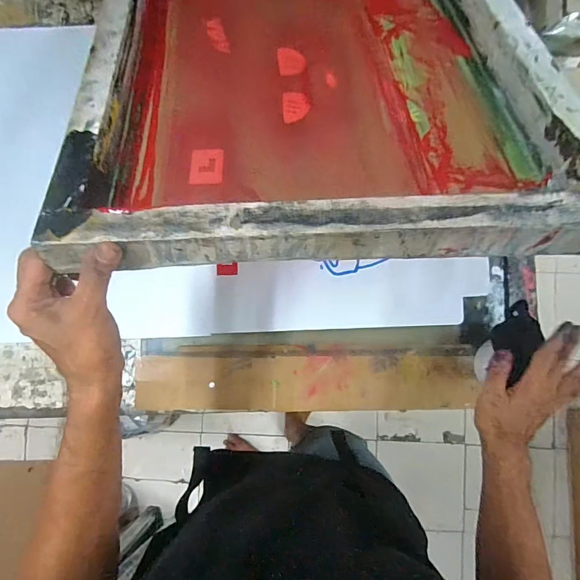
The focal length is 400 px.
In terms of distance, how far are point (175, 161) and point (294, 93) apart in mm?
156

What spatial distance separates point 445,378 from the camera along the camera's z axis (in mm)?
576

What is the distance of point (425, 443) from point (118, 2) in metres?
1.362

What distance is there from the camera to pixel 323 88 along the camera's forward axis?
17.82 inches

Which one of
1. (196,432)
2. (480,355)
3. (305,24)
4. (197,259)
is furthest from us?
(196,432)

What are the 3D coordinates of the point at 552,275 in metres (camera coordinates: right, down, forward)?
(0.841, -0.035, 1.368)

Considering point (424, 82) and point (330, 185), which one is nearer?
point (330, 185)

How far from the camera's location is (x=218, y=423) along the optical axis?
1.278 meters

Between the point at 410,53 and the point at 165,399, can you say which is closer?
the point at 410,53

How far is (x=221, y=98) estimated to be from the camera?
44.4 centimetres

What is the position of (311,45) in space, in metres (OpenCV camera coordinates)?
(0.022, -0.281, 0.497)

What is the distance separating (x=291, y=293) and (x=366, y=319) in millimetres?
116

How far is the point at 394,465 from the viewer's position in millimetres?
1334

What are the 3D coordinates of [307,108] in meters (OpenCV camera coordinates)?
(0.015, -0.185, 0.436)

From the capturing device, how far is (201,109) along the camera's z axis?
43.3 cm

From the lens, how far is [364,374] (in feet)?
1.872

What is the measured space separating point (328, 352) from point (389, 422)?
34.93 inches

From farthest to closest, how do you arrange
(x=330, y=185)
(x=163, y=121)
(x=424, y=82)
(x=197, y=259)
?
(x=424, y=82), (x=163, y=121), (x=330, y=185), (x=197, y=259)

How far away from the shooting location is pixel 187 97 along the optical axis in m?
0.443

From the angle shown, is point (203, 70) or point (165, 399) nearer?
point (203, 70)

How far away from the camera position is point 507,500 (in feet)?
1.413

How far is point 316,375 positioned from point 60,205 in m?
0.392

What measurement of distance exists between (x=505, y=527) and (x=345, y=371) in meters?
0.252
